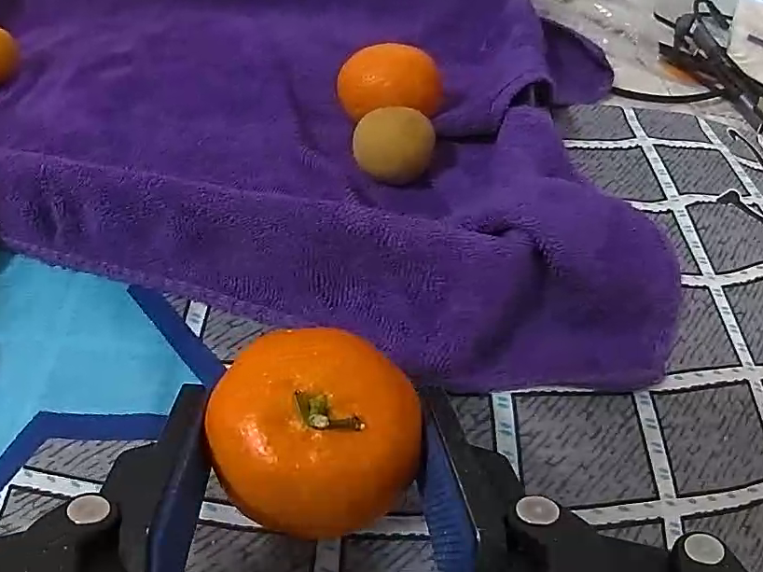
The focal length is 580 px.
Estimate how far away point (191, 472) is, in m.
0.089
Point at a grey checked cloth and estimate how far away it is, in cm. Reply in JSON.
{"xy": [722, 460], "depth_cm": 12.1}
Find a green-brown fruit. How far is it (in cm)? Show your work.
Position in the image: (393, 143)
Edge pixels: (352, 146), (435, 146)
Size in the image = 435 - 352 = 83 px
Real size ≈ 2.8 cm
Distance = focal length * real size / size in the image = 580 * 2.8 / 83 = 19.6 cm
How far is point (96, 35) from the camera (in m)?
0.297
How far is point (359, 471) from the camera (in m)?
0.090
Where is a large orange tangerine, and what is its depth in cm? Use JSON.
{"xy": [313, 429], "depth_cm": 9.2}
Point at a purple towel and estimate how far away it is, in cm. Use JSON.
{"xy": [209, 143], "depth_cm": 21.7}
